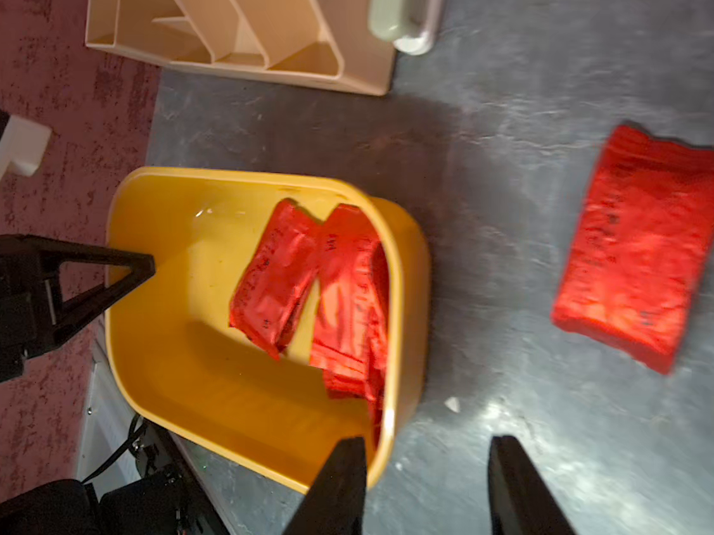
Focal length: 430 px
the spot at <636, 195> distance from viewpoint: 6.6 inches.
measured distance the spot at <475, 148> to the spot at <356, 318>: 4.7 inches.
closer to camera (the spot at <52, 403> vs the spot at <274, 335>): The spot at <274, 335>.
